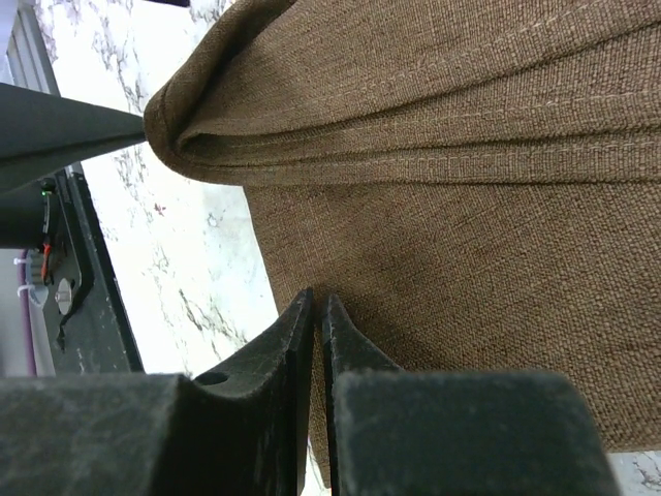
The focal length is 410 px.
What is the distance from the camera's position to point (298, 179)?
0.504 feet

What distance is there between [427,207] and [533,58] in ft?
0.16

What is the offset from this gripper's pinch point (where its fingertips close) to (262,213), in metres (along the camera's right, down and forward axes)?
(-0.023, -0.035, 0.017)

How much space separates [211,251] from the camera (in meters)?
0.21

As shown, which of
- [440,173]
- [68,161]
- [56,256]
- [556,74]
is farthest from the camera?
[56,256]

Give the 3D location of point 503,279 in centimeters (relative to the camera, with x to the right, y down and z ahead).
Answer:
(4.7, 0.8, 11.2)

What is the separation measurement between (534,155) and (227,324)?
156 millimetres

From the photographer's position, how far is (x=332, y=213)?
0.493ft

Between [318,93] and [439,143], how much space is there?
49 millimetres

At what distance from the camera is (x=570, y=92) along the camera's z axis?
0.327ft

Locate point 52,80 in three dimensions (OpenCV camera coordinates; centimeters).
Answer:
(-27.7, -16.8, 39.3)

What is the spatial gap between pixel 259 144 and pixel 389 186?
59 mm

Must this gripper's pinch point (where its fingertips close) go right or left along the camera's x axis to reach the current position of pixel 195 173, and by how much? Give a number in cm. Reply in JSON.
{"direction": "left", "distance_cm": 5.5}

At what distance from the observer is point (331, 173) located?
0.15 meters

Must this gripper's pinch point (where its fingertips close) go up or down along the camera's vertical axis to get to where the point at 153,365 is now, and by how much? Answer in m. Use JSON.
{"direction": "down", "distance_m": 0.052}

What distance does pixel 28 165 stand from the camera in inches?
5.22

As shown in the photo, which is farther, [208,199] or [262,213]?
[208,199]

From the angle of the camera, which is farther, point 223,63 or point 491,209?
point 223,63

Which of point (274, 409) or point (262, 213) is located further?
point (262, 213)

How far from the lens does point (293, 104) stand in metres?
0.15

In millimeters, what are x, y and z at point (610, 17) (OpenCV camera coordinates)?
(64, -54, 93)

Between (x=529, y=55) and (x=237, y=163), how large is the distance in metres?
0.11

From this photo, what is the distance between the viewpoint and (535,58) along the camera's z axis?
10.3 cm

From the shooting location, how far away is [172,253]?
238mm

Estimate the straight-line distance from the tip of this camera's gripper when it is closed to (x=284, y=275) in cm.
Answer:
2.0

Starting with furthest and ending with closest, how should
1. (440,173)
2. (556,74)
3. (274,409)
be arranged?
(440,173) → (556,74) → (274,409)

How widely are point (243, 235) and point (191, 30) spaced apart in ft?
0.43
